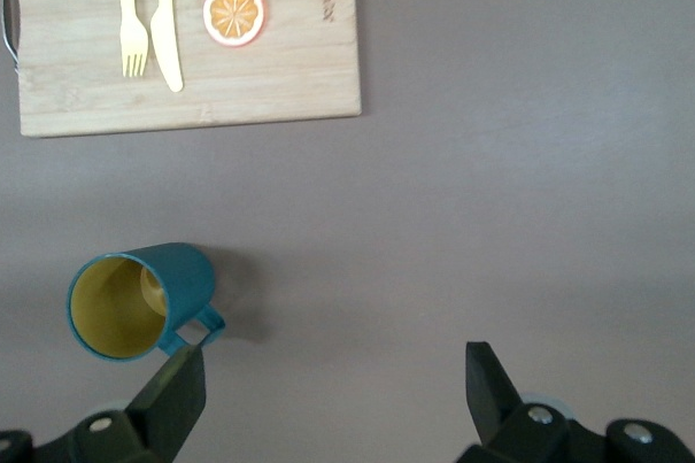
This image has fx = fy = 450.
> What left-right shift would put the TCP in line with the dark teal cylindrical mug?
196 mm left or so.
> How far does the arm still need to advance before the fingertips are even with the dark teal cylindrical mug?
226 mm in the pointing direction.
